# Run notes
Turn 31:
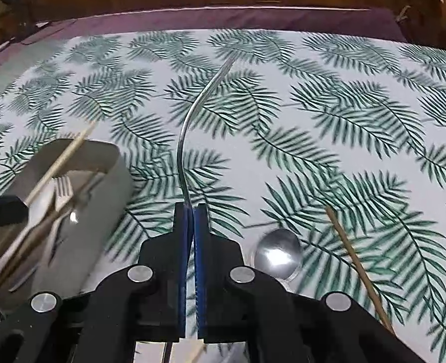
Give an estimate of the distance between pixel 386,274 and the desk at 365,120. approximately 223 mm
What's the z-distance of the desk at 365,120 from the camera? approximately 383 mm
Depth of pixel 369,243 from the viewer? approximately 265 mm
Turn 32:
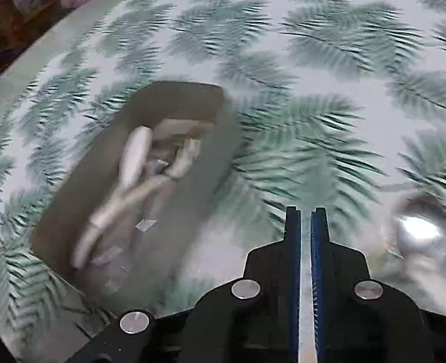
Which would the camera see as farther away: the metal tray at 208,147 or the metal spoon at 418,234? the metal tray
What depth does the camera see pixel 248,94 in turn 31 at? approximately 456 mm
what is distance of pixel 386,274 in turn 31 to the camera approximately 241 mm
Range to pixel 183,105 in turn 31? approximately 454 mm
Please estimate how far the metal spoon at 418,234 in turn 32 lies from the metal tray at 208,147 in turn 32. approximately 171 mm
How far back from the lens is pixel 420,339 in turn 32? approximately 61 mm
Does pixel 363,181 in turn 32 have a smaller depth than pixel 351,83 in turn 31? yes
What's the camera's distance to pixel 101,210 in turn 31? approximately 281 mm
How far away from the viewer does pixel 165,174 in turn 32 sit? approximately 340 mm
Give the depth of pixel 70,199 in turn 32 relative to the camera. approximately 317 mm
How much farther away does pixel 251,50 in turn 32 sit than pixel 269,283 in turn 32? approximately 345 mm
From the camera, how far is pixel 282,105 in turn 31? approximately 424 mm
